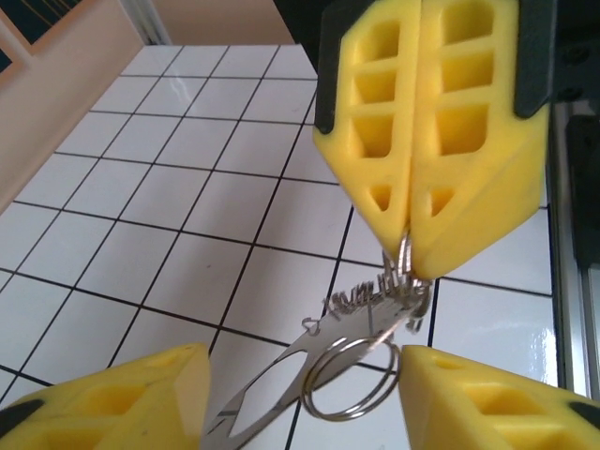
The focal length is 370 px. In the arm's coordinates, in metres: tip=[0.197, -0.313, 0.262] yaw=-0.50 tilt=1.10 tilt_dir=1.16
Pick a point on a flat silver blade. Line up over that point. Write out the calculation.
Flat silver blade: at (262, 403)
Spot straight below the gripper: below the image
Error right in the image ≈ -0.080 m
Error up in the image ≈ 0.040 m
Image right, in the arm's axes = (cos(yaw), sin(yaw)) = (cos(-0.50), sin(-0.50)) = (0.878, -0.479)
Image up, in the arm's axes = (-sin(yaw), cos(yaw)) = (0.479, 0.878)
Move = error right × image right + error up × image up = -0.080 × (0.878, -0.479) + 0.040 × (0.479, 0.878) = (-0.051, 0.073) m
Goal = tip + move = (0.197, -0.313) + (-0.051, 0.073) = (0.146, -0.240) m
Length of the move = √((-0.051)² + 0.073²) = 0.089 m
Lined up before moving (within 0.02 m)? 0.089 ≥ 0.02, so no
